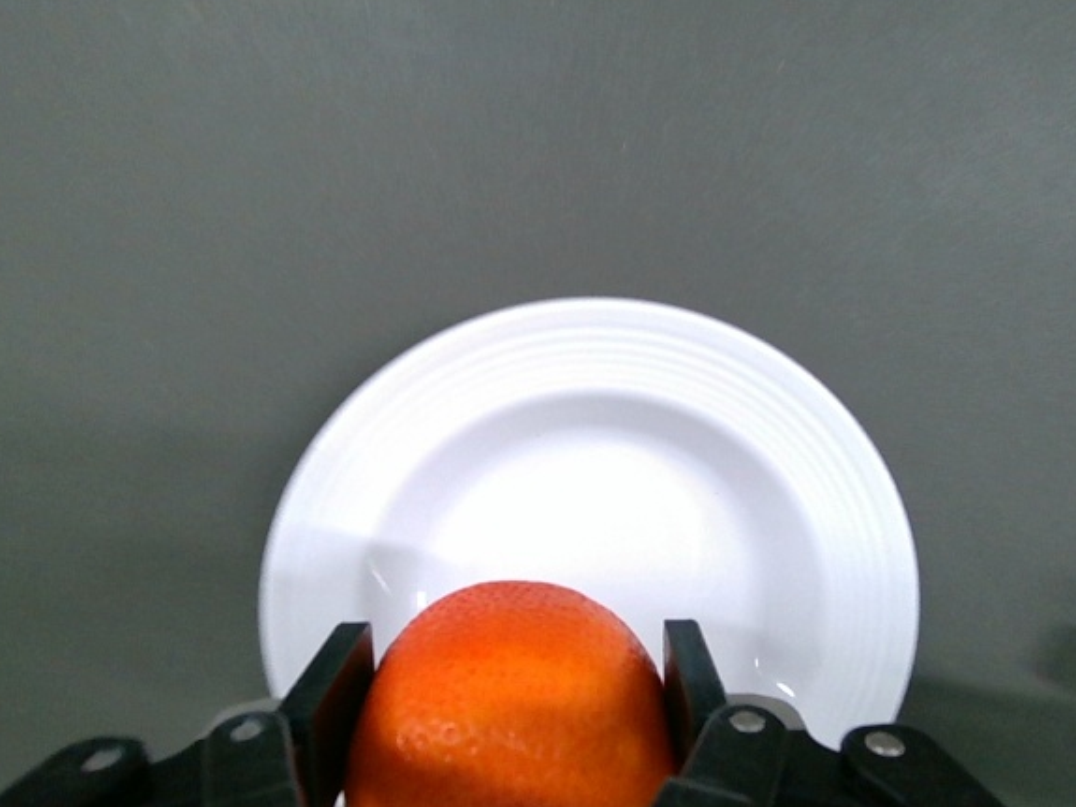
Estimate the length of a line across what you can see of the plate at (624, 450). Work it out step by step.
Real size ≈ 20.8 cm
Edges: (290, 482), (913, 539)
Size in the image = √((913 − 290)² + (539 − 482)²) = 626 px
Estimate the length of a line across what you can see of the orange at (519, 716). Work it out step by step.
Real size ≈ 5.5 cm
Edges: (362, 716), (663, 716)
Size in the image = 663 − 362 = 301 px
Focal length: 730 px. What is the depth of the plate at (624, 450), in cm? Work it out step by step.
Depth = focal length × real size / size in the image = 730 × 20.8 / 626 = 24.3 cm
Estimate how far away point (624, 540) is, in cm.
26.4
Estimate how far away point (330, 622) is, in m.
0.244
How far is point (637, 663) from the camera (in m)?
0.139
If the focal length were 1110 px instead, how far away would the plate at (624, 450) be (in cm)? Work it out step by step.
Depth = focal length × real size / size in the image = 1110 × 20.8 / 626 = 36.9 cm
